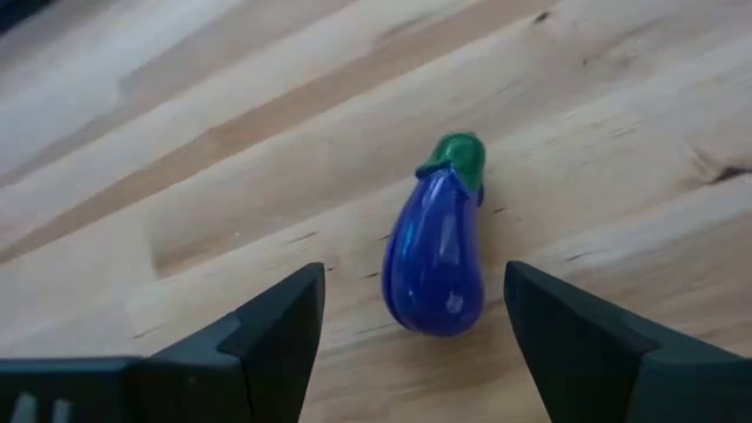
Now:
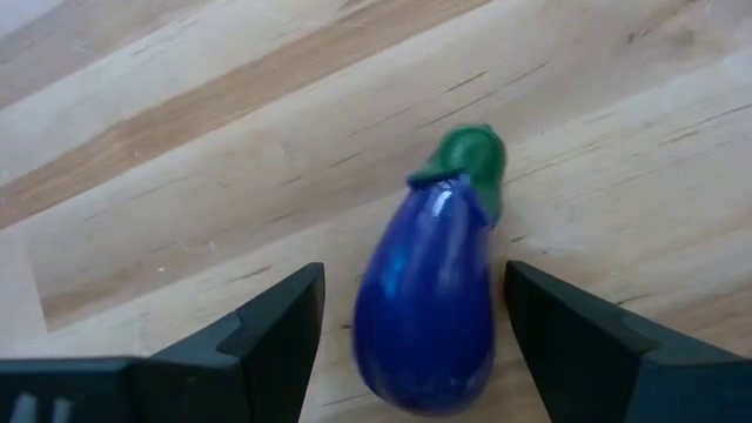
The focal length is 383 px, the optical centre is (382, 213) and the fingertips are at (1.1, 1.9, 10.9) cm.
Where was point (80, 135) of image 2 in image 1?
[184, 138]
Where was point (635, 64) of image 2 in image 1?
[586, 81]
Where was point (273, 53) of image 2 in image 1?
[321, 77]
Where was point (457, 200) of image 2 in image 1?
[449, 187]
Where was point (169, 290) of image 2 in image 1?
[244, 249]
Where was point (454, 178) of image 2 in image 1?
[446, 170]
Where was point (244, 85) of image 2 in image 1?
[301, 100]
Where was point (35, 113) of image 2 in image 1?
[153, 123]
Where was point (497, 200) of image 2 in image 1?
[480, 186]
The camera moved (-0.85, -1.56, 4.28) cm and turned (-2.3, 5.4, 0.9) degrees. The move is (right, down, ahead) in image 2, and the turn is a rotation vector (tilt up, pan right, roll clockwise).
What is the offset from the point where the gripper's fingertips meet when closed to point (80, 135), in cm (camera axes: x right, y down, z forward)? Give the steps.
In image 1: (184, 138)
Lens distortion: small
Without the rotation = (184, 138) rotated by (2.3, -5.4, -0.9) degrees = (132, 121)
Disparity in x = 132 - 80 = 52 px
Pixels from centre = 132 - 382 = -250 px
Depth = (focal length * move right - pixels from centre * move ahead) / disparity = (383 * (-0.85) - (-250) * 4.28) / 52 = (-325.55 - (-1070)) / 52 = 744.45 / 52 = 14.3 cm
Right of the camera: about -11.5 cm
Down from the camera: about -2.9 cm
Offset = (right, down, depth) - fingertips = (-11.5, -2.9, 14.3) - (1.1, 1.9, 10.9) = (-12.6, -4.8, 3.4) cm
Between the fingers? no
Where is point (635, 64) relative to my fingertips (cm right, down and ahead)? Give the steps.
In image 1: (586, 81)
Lens distortion: small
Without the rotation = (586, 81) rotated by (2.3, -5.4, -0.9) degrees = (542, 67)
Disparity in x = 542 - 635 = -93 px
Pixels from centre = 542 - 382 = 160 px
Depth = (focal length * move right - pixels from centre * move ahead) / disparity = (383 * (-0.85) - 160 * 4.28) / (-93) = (-325.55 - 684.8) / (-93) = -1010.35 / (-93) = 10.9 cm
Right of the camera = (x - centre x) * depth / focal length = (635 - 382) * 10.9 / 383 = 7.2 cm
Down from the camera = (y - centre y) * depth / focal length = (64 - 213) * 10.9 / 383 = -4.2 cm
Offset = (right, down, depth) - fingertips = (7.2, -4.2, 10.9) - (1.1, 1.9, 10.9) = (6.1, -6.1, 0.0) cm
Between the fingers? no
